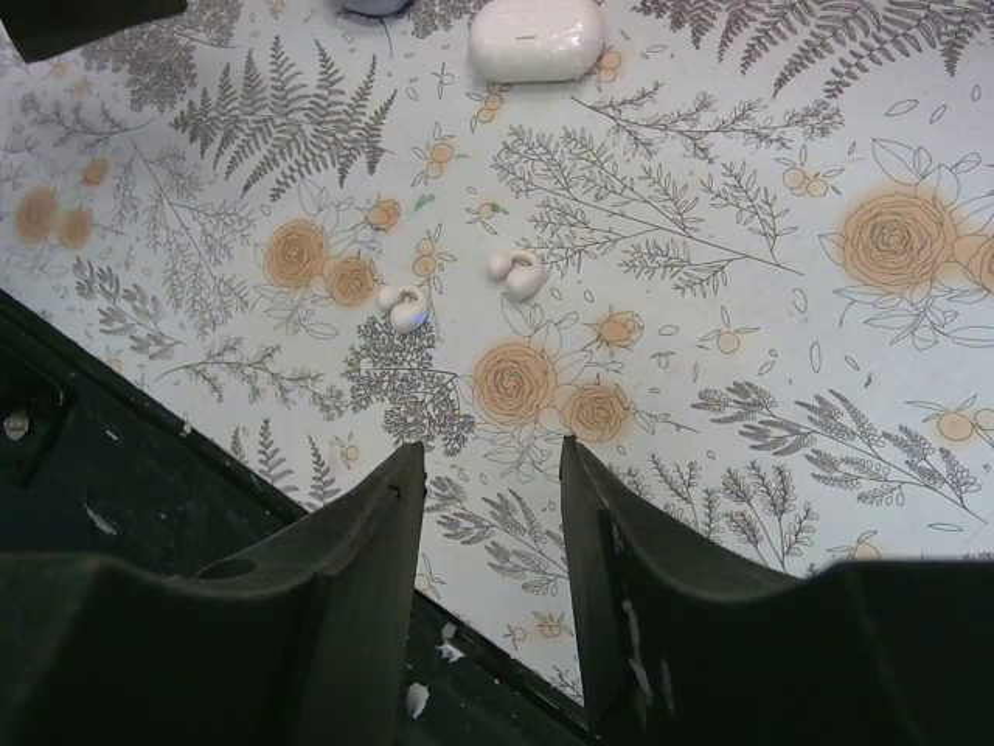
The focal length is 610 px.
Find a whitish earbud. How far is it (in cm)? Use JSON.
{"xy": [519, 268], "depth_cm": 29.1}
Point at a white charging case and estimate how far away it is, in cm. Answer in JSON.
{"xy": [522, 39], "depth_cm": 28.4}
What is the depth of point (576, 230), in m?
0.289
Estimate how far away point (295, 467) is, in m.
0.320
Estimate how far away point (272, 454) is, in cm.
32.5
